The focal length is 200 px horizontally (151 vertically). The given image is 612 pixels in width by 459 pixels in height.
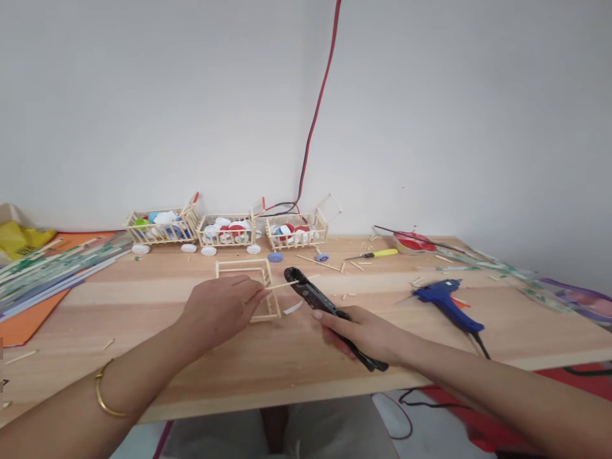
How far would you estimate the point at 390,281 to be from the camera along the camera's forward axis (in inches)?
18.74

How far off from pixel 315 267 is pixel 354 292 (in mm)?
98

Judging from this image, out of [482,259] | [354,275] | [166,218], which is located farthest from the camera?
[482,259]

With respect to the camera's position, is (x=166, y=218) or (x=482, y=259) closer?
(x=166, y=218)

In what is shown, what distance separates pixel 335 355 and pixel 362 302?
131mm

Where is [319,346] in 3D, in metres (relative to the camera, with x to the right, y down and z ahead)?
(0.018, 0.230, 0.308)

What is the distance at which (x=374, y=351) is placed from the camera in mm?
245

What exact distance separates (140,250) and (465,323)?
0.632 meters

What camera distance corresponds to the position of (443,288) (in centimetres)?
45.6

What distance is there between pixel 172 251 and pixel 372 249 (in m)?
0.494

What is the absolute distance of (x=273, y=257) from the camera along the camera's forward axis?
43.9cm

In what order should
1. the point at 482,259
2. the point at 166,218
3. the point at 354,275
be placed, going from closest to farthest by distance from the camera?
the point at 166,218
the point at 354,275
the point at 482,259

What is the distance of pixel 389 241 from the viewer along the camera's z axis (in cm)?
62.4

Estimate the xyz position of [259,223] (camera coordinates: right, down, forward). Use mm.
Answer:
(-116, -18, 486)

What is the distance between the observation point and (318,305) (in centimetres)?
29.8

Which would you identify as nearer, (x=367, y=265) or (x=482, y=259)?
(x=367, y=265)

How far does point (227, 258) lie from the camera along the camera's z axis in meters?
0.427

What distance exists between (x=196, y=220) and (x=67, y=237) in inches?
12.14

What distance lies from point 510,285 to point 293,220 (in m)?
0.533

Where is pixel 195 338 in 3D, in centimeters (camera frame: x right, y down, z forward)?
(-11.1, 14.7, 18.8)

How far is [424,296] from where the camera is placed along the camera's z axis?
436 mm

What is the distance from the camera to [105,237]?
15.10 inches
